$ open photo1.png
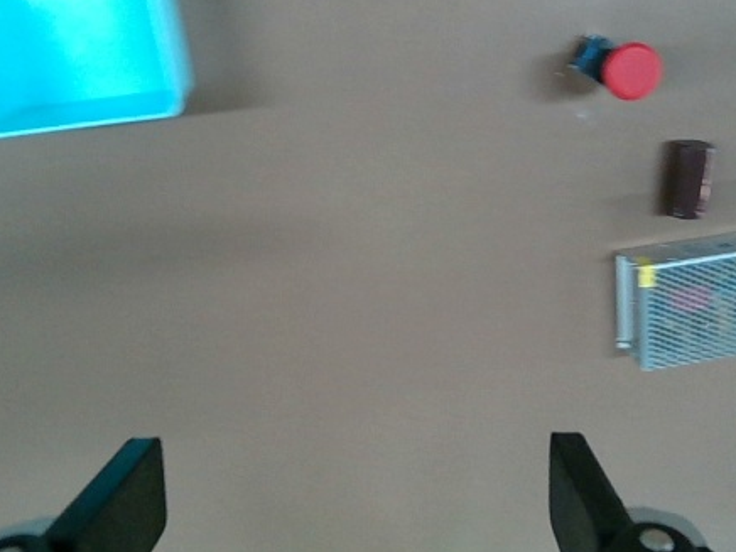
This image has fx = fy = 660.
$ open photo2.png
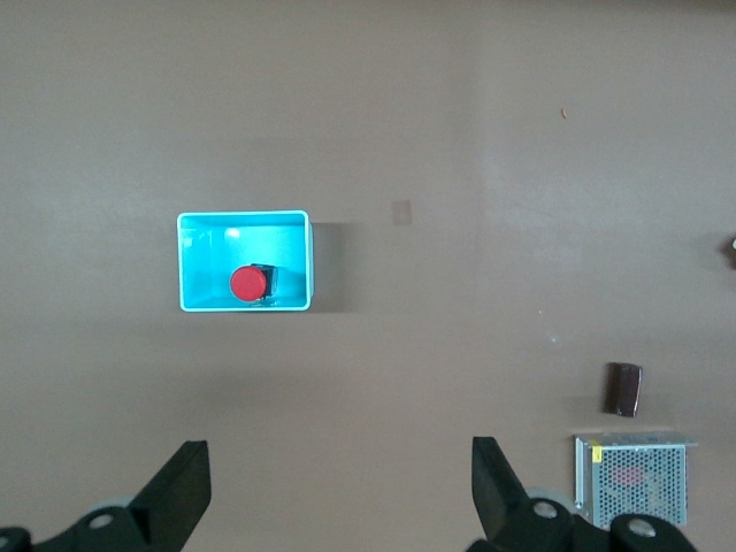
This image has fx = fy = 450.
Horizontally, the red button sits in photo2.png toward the left.
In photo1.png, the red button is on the right.
